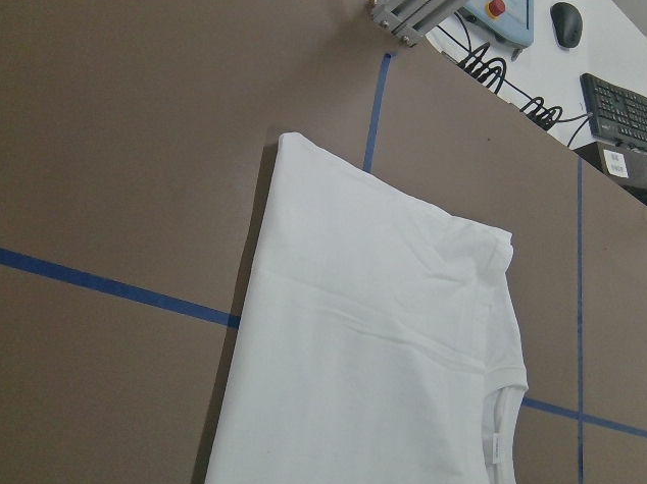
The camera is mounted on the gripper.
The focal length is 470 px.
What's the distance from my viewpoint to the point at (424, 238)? 52.3cm
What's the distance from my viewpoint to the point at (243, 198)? 41.1cm
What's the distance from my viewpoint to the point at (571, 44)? 103.4cm
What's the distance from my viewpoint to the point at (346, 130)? 49.4cm
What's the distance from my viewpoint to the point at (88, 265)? 33.2cm
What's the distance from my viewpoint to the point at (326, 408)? 40.8cm
